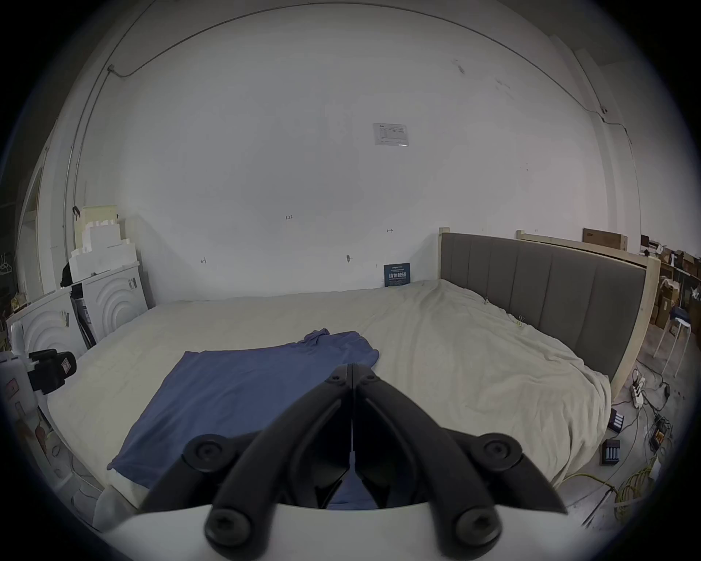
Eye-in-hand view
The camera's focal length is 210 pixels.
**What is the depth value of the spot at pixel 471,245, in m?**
0.88 m

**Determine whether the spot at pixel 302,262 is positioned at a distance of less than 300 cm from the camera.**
yes

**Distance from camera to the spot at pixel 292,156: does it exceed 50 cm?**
yes

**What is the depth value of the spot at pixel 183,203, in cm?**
106 cm

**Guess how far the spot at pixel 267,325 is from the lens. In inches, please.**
31 in

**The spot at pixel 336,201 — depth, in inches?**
47 in

